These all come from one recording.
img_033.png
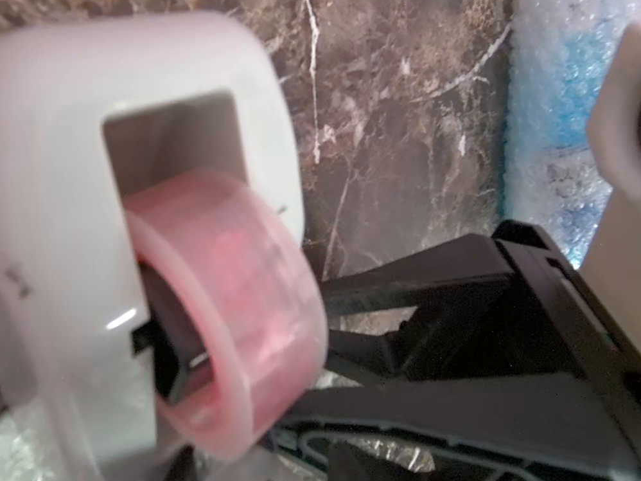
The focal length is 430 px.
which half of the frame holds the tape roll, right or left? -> Left
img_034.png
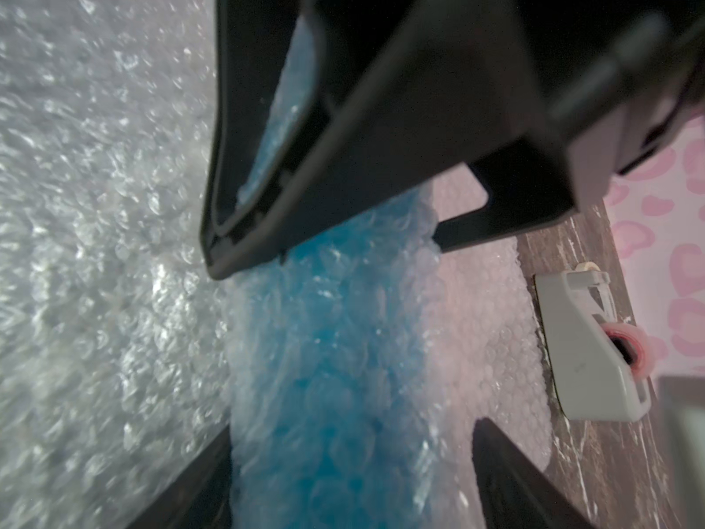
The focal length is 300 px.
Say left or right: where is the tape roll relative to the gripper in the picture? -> Right
